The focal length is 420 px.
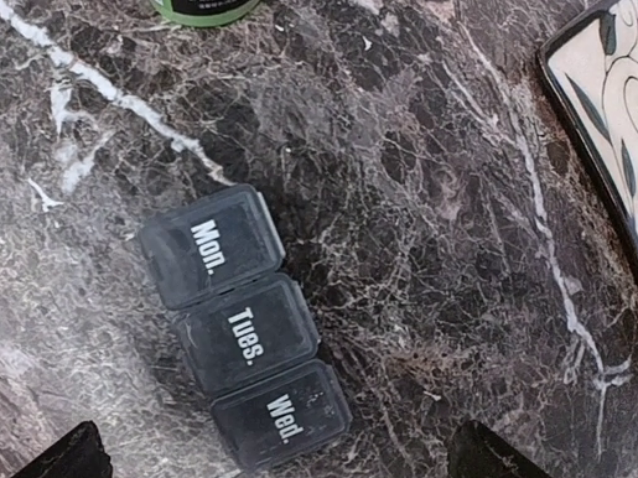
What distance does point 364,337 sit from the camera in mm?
152

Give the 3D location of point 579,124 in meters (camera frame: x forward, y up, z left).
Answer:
(0.157, 0.049, -0.114)

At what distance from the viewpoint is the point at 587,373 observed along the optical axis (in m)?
0.174

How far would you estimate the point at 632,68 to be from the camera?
181 millimetres

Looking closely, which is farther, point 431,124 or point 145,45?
point 431,124

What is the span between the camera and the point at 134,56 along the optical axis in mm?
139

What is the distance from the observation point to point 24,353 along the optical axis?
12.6cm

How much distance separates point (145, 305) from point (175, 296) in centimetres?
2.7

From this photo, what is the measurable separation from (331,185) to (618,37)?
18.6 centimetres

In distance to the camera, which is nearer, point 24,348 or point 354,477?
point 24,348

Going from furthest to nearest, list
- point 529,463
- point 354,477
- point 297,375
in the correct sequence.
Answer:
point 354,477 > point 297,375 > point 529,463

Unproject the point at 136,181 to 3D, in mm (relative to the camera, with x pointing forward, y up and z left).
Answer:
(138, 20, 63)

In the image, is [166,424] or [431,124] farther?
[431,124]

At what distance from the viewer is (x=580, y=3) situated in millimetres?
188

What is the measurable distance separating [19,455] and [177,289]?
0.103 meters

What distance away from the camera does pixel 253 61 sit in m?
0.148

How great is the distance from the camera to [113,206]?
136 mm

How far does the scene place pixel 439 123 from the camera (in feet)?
0.532

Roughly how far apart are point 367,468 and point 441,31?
183mm

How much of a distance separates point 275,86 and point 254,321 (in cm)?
8.5

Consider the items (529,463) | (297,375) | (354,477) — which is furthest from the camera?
(354,477)

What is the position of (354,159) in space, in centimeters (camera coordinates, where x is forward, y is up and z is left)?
(15.4, 2.9, -1.3)

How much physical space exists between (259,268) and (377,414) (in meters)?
0.076
